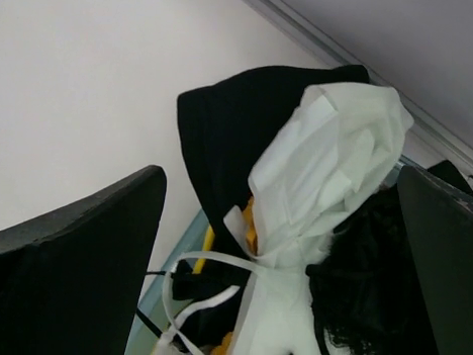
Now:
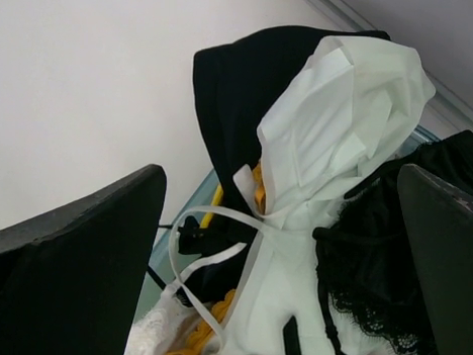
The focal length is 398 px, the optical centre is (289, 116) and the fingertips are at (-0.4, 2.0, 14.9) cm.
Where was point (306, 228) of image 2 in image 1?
[298, 264]
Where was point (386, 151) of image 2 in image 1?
[371, 184]
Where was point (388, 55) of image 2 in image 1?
[370, 98]
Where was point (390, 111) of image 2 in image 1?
[373, 147]
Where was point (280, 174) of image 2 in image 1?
[271, 216]
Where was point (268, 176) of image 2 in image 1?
[259, 219]
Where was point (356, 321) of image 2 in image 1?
[352, 354]
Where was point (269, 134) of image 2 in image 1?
[260, 184]
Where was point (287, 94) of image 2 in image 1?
[276, 144]
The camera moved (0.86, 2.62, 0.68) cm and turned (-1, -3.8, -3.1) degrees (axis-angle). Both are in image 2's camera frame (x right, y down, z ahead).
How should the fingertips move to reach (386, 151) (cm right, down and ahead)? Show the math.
Match in image 1: (371, 184)
Lens distortion: small
Without the rotation = (371, 184) rotated by (1, 3.8, 3.1) degrees = (395, 183)
Parallax in y = 183 − 151 = 32 px
Pixels from centre = 183 − 116 = 67 px
Depth = (focal length × move down − pixels from centre × move ahead) ÷ parallax = (398 × 2.62 − 67 × 0.68) ÷ 32 = (1042.76 − 45.56) ÷ 32 = 997.2 ÷ 32 = 31.2 cm
Right of the camera = (x − centre x) × depth ÷ focal length = (386 − 289) × 31.2 ÷ 398 = 7.6 cm
Down from the camera = (y − centre y) × depth ÷ focal length = (151 − 116) × 31.2 ÷ 398 = 2.7 cm
Offset = (right, down, depth) − fingertips = (7.6, 2.7, 31.2) − (-0.4, 2.0, 14.9) = (8.0, 0.7, 16.3) cm
Between the fingers? no
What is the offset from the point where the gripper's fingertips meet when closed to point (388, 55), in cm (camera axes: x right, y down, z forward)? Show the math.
Match in image 1: (370, 98)
Lens distortion: small
Without the rotation = (370, 98) rotated by (1, 3.8, 3.1) degrees = (399, 96)
Parallax in y = 96 − 55 = 41 px
Pixels from centre = 96 − 116 = -20 px
Depth = (focal length × move down − pixels from centre × move ahead) ÷ parallax = (398 × 2.62 − (-20) × 0.68) ÷ 41 = (1042.76 − (-13.6)) ÷ 41 = 1056.36 ÷ 41 = 25.8 cm
Right of the camera = (x − centre x) × depth ÷ focal length = (388 − 289) × 25.8 ÷ 398 = 6.4 cm
Down from the camera = (y − centre y) × depth ÷ focal length = (55 − 116) × 25.8 ÷ 398 = -4.0 cm
Offset = (right, down, depth) − fingertips = (6.4, -4.0, 25.8) − (-0.4, 2.0, 14.9) = (6.8, -6.0, 10.9) cm
Between the fingers? no
